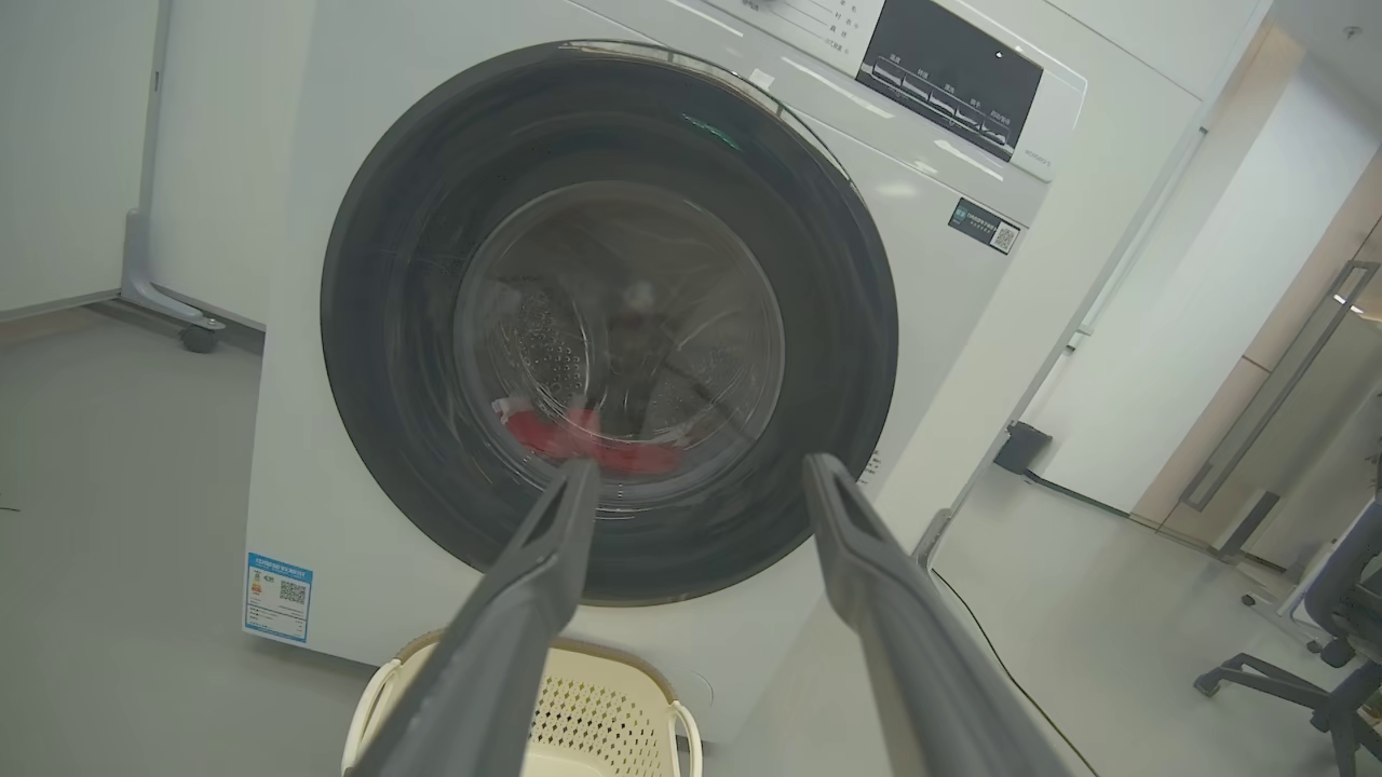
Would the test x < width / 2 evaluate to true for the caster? yes
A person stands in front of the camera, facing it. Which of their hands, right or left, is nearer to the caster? right
